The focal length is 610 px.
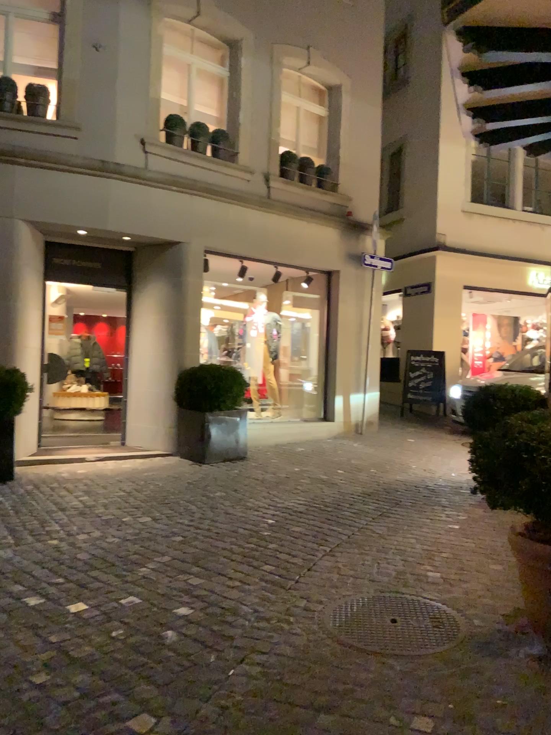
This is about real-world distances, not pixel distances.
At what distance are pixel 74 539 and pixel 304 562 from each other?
5.02 ft

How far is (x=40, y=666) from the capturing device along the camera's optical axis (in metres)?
2.47

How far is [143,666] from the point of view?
8.22 ft

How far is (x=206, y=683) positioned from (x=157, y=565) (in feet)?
4.21

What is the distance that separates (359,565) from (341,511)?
1.17 m

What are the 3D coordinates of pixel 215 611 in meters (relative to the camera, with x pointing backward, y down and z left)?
(-3.01, 1.25, 0.29)

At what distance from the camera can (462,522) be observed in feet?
14.8

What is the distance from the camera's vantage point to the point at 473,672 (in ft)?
8.18

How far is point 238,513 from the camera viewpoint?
473cm

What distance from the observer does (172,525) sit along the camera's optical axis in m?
4.39

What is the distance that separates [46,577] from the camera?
338cm

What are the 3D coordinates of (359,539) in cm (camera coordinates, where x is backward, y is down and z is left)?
(-415, 123, -57)

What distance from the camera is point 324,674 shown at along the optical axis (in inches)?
97.0

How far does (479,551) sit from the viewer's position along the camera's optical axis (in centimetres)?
393

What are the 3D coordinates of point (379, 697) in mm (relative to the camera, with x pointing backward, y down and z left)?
(-2293, 1273, -393)
